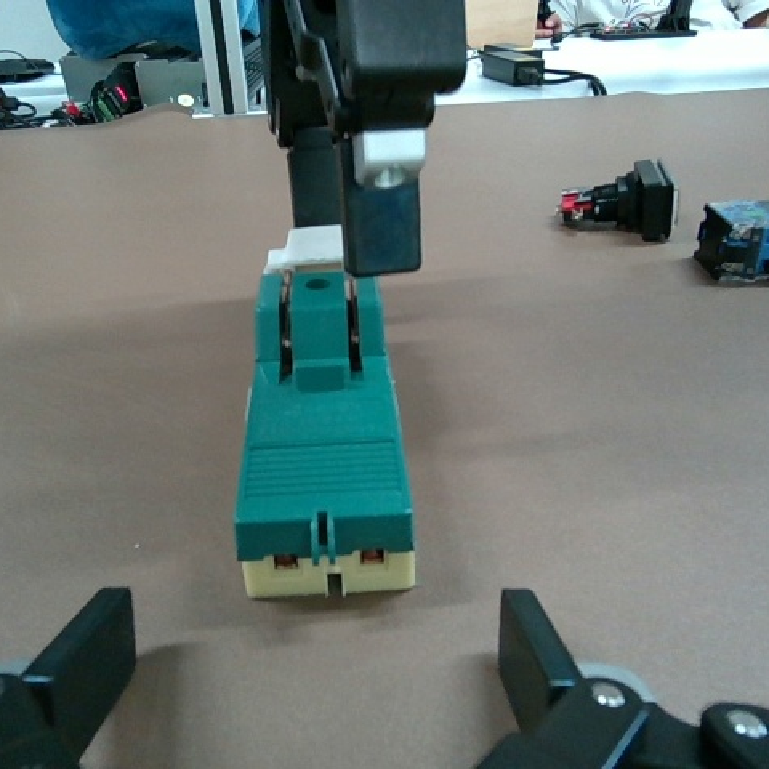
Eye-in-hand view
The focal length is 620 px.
fingertips—the load switch at x=324, y=463 distance?

0.044 meters.

